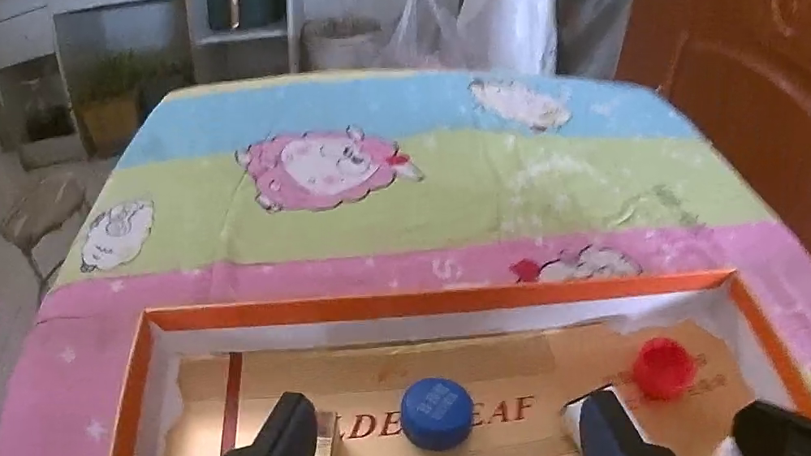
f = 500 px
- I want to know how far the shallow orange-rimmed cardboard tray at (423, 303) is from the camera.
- The distance from the camera to the shallow orange-rimmed cardboard tray at (423, 303) is 21.6 cm.
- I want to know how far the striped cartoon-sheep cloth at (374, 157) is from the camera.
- The distance from the camera to the striped cartoon-sheep cloth at (374, 157) is 35.1 cm.
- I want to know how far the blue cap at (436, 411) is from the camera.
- The distance from the camera to the blue cap at (436, 411) is 19.0 cm.
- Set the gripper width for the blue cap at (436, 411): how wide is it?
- The blue cap at (436, 411) has a width of 3.0 cm.
